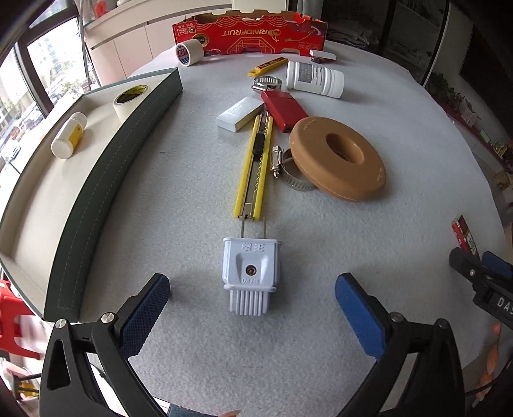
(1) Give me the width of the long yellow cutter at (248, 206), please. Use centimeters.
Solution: 1.7 centimeters
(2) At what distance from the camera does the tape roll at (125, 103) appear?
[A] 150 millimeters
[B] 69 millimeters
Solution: [A]
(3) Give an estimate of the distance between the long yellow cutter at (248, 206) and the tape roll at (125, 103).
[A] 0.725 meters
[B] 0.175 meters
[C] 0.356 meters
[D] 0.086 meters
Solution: [B]
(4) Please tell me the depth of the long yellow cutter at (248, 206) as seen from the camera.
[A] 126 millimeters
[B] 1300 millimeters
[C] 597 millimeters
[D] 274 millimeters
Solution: [A]
